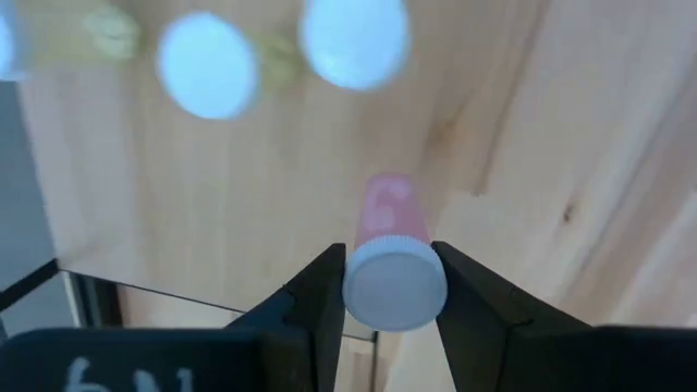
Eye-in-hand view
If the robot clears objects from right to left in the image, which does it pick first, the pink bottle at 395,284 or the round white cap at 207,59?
the pink bottle

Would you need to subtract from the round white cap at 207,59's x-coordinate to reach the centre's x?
no

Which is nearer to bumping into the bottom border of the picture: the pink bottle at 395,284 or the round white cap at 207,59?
the pink bottle

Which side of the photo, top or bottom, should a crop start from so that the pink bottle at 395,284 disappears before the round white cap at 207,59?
bottom

